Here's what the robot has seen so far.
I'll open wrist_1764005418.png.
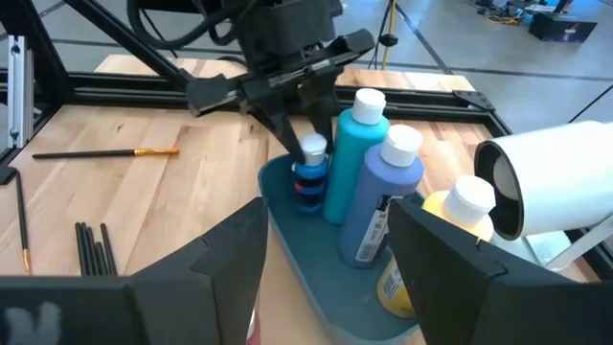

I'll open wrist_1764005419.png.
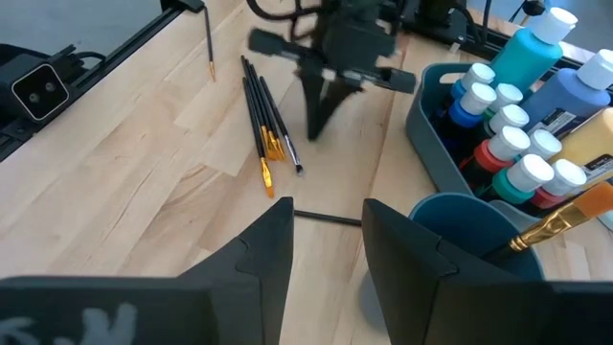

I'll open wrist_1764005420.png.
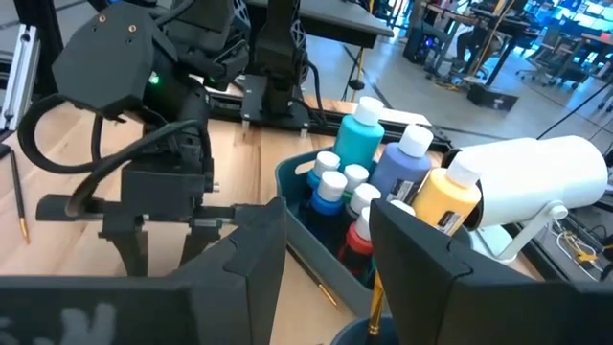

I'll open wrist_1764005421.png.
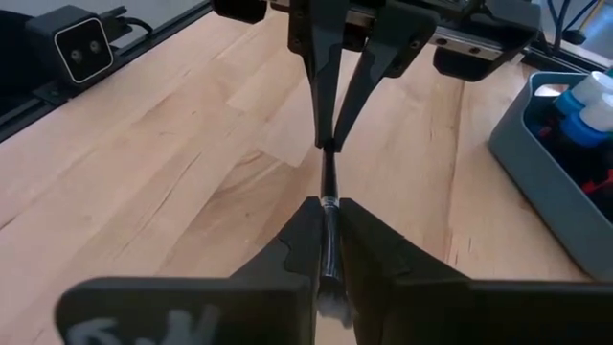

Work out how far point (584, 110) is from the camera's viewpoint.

10.4 inches

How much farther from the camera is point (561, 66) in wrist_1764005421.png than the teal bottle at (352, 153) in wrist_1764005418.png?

7.8 inches

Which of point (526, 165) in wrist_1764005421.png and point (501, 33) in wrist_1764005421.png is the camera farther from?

point (526, 165) in wrist_1764005421.png

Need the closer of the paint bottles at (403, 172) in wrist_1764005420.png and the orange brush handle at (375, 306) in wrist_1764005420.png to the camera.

the orange brush handle

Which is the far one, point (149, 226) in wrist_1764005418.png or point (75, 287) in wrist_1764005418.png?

point (149, 226) in wrist_1764005418.png

